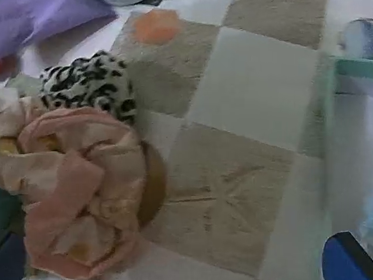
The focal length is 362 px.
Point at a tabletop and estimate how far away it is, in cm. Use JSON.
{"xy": [259, 148], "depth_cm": 18.0}
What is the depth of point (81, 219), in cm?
14.8
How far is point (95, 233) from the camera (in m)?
0.150
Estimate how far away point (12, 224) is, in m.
0.180
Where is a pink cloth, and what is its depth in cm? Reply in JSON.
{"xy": [76, 189], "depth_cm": 13.9}
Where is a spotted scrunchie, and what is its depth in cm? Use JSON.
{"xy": [91, 86], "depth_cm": 16.7}
